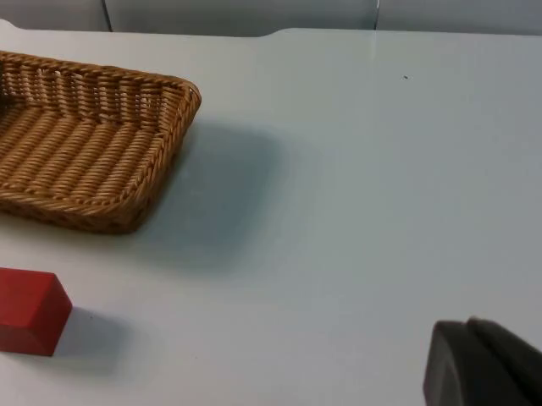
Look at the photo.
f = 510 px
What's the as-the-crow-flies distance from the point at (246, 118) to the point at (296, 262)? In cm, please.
Approx. 22.0 cm.
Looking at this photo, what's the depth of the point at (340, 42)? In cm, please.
Approx. 73.2 cm.
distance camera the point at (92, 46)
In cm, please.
Approx. 72.3 cm.
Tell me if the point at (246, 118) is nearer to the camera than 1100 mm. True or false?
True.
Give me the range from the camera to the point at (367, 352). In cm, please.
Approx. 42.0 cm.
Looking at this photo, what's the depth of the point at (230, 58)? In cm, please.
Approx. 70.6 cm.
